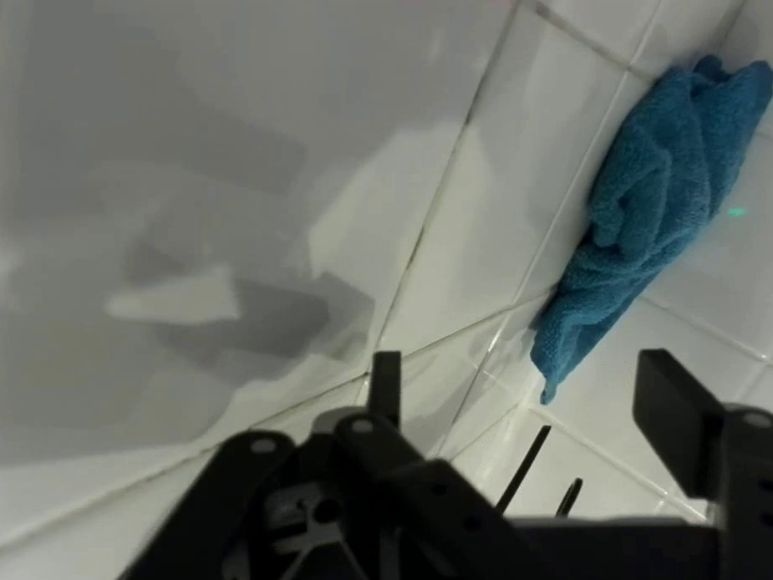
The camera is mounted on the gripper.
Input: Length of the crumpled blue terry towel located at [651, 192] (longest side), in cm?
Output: 18.8 centimetres
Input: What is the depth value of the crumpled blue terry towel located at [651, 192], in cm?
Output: 27.2 centimetres
